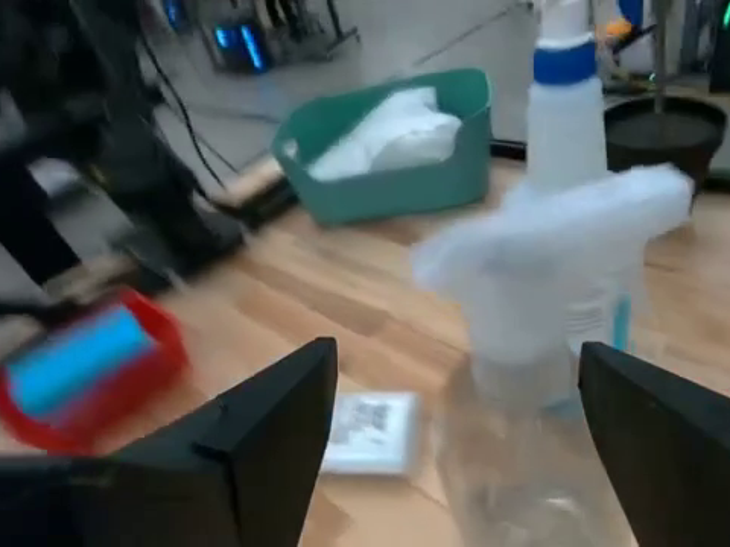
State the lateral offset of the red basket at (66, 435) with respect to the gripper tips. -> That's 30.1 centimeters left.
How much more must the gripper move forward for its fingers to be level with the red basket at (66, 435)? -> About 24.1 centimeters, forward only.
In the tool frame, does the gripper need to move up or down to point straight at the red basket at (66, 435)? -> Shift down.
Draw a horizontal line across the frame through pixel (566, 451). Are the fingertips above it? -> Yes.
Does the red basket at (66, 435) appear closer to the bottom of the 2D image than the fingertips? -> Yes.
